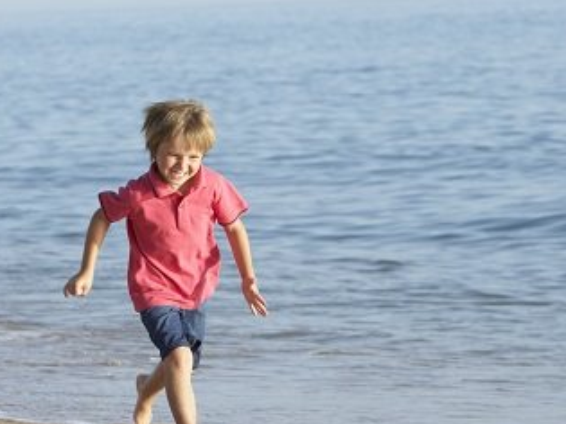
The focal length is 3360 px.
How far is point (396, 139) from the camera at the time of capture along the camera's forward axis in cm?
4151

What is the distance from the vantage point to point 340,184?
108 feet

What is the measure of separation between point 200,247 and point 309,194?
2022 cm

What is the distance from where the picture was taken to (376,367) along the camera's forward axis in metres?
15.5

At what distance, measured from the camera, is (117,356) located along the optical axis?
53.0 feet

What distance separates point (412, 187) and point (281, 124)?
15.9 m

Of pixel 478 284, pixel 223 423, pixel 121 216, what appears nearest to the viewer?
pixel 121 216

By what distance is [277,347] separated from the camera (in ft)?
53.9

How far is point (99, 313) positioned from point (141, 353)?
2.15 m

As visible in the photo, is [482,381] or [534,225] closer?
[482,381]

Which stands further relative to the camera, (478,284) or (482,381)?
(478,284)

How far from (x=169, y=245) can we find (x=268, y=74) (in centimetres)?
6468

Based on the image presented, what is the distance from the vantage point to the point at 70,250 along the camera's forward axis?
24.5 meters

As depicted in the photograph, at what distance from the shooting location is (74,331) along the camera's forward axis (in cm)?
1757

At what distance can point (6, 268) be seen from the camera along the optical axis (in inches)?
893

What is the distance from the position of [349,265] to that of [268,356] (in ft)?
21.2

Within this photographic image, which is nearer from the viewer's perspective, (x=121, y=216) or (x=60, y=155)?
(x=121, y=216)

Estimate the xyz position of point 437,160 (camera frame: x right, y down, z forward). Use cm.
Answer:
(168, -56, 3647)

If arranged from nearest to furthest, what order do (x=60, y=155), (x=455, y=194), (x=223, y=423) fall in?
(x=223, y=423) < (x=455, y=194) < (x=60, y=155)

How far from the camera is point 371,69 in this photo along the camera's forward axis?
251ft

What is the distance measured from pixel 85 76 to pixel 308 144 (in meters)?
38.9

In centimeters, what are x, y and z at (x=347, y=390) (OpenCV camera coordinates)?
(28, 77, 1443)

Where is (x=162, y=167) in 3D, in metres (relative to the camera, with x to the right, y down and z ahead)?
(-0.38, -0.14, 10.71)
